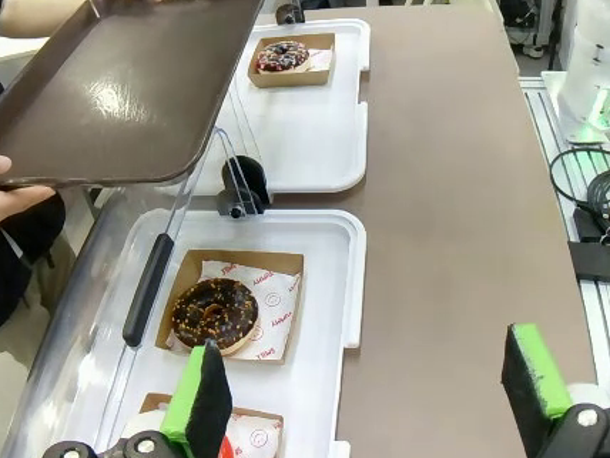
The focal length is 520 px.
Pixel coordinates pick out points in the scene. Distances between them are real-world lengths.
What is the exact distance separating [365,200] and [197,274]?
23.3 centimetres

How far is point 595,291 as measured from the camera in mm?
674

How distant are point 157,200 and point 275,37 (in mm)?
419

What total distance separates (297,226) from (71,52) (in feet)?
1.218

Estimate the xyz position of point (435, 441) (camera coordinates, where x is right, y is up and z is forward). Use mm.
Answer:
(121, -202, 449)

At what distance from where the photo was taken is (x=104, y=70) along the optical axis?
1.811ft

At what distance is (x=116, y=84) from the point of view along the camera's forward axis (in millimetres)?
526

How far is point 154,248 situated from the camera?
1.270ft

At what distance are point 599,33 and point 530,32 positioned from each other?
5.826 ft

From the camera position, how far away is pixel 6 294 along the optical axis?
72.6cm

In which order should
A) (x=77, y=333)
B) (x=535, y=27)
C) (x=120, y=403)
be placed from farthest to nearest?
1. (x=535, y=27)
2. (x=77, y=333)
3. (x=120, y=403)

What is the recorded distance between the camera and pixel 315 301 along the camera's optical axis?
0.560 metres

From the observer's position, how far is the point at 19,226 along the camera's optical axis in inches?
29.24

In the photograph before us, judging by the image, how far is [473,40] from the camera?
88.2 cm

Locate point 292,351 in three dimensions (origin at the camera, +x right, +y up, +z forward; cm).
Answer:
(-1.3, -12.7, 52.5)

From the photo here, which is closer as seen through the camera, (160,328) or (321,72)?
(160,328)

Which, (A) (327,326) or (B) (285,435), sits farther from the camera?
(A) (327,326)

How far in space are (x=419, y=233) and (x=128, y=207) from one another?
39.5cm

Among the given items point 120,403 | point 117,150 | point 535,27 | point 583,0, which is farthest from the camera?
point 535,27

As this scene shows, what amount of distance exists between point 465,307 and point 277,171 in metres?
0.313

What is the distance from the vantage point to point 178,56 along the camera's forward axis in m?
0.545

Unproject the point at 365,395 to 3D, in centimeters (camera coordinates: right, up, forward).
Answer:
(5.9, -16.6, 49.1)
